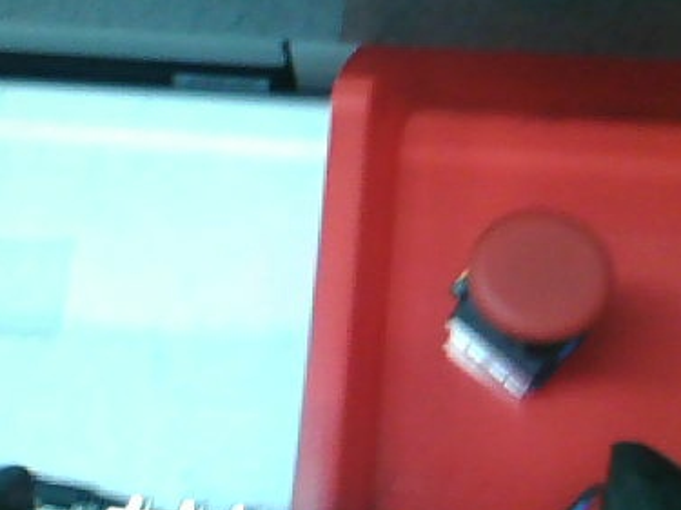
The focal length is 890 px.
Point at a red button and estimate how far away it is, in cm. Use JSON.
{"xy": [542, 269], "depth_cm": 24.1}
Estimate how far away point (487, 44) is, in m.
0.279
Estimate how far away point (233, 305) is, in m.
0.324
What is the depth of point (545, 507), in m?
0.293
